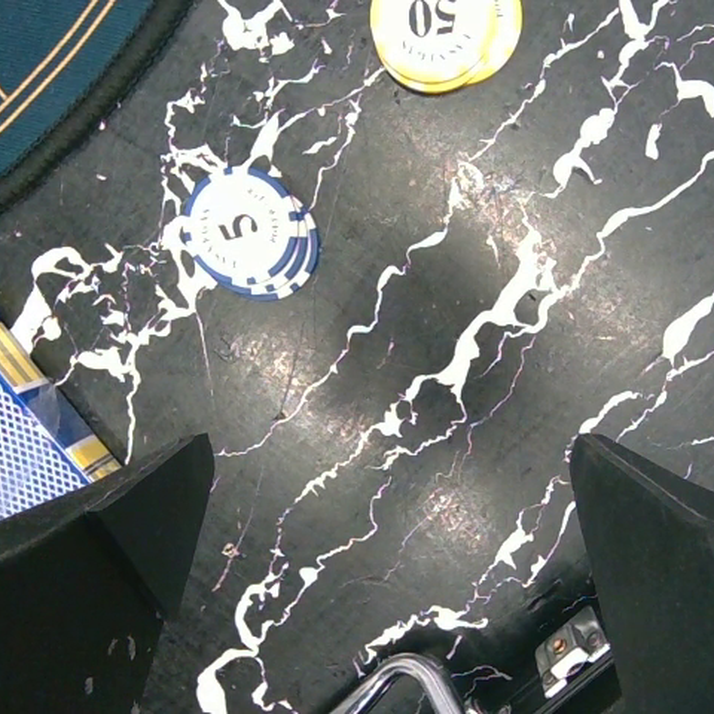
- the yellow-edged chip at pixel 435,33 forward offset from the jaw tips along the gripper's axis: 0.131 m.
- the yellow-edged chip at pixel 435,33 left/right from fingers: Right 0.015 m.
